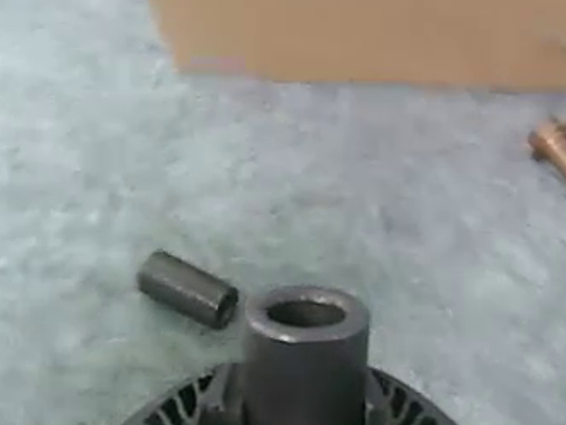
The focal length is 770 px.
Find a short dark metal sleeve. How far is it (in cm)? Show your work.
Position in the image: (302, 371)
Edge pixels: (243, 413), (361, 419)
Span in the image = √((361 − 243)² + (419 − 413)²) = 118 px
True span ≈ 1.9 cm
Depth = focal length × true span / span in the image = 770 × 1.9 / 118 = 12.4 cm
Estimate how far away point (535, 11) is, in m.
0.303
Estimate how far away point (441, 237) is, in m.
0.306
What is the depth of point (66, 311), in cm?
29.4
